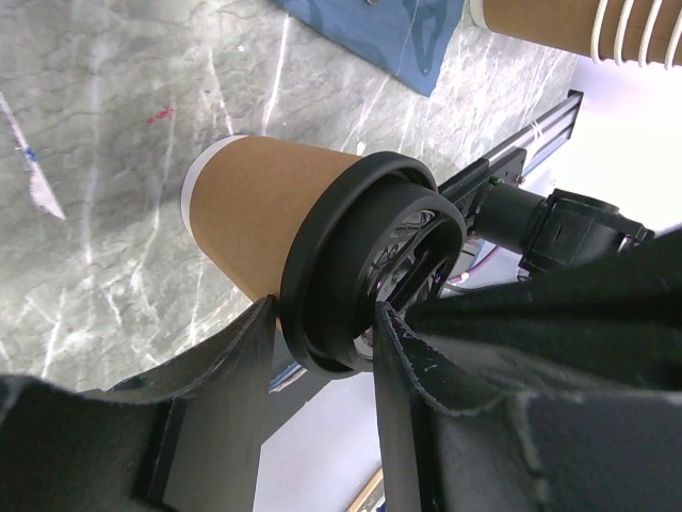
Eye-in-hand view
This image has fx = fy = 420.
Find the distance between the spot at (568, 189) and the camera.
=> about 66.7 cm
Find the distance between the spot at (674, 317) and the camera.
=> about 11.1 cm
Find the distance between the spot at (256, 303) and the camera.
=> about 13.5 cm
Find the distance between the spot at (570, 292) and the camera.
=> about 11.6 cm
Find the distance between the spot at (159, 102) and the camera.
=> about 16.6 cm
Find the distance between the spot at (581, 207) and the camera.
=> about 35.7 cm
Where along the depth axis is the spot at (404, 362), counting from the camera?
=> about 8.9 cm
